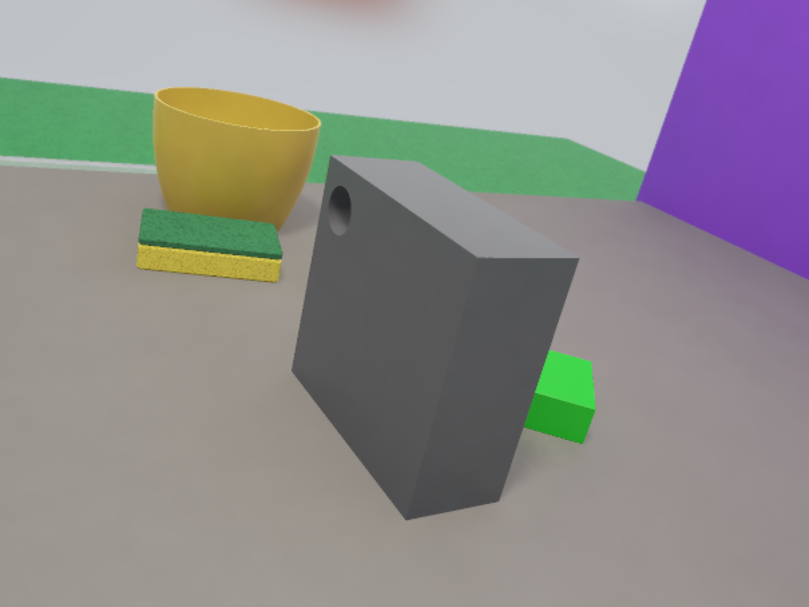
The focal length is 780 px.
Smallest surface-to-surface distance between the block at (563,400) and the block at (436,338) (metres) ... 0.06 m
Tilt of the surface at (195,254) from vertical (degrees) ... 1°
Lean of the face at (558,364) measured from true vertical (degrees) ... 90°
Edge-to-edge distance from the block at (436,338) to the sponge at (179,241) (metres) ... 0.14 m
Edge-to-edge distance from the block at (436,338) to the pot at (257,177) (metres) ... 0.22 m
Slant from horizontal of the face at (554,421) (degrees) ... 90°
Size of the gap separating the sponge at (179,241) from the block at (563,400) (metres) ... 0.22 m
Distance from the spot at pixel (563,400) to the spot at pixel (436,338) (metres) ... 0.17 m
